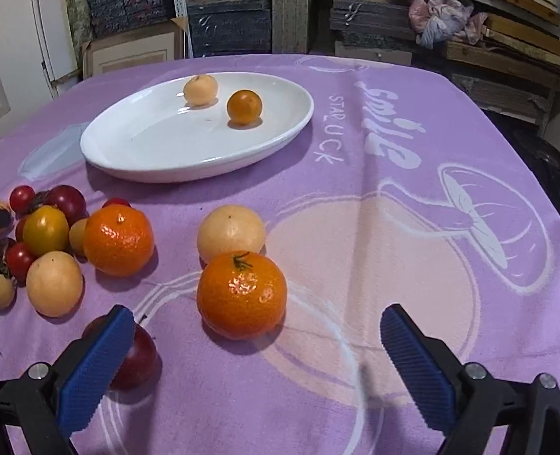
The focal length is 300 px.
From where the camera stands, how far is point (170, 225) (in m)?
0.217

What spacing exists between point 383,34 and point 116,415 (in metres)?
1.430

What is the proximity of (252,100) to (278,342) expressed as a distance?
0.252 m

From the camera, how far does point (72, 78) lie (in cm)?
122.4

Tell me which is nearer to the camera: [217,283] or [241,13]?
[217,283]

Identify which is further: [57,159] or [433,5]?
[433,5]

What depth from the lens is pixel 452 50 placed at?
3.012ft

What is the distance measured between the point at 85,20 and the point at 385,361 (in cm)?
197.8

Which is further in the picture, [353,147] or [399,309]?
[353,147]

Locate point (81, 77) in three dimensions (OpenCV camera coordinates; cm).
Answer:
(-112.1, -87.0, 128.3)

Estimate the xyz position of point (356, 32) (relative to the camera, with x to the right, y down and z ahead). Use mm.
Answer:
(350, -841, 1073)

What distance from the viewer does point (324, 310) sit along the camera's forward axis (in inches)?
6.57

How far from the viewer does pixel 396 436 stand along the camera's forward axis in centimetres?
11.2

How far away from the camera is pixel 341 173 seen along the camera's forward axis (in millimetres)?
262

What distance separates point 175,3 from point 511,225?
154.3cm

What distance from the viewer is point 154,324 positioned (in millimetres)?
158

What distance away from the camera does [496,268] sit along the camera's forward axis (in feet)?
0.599
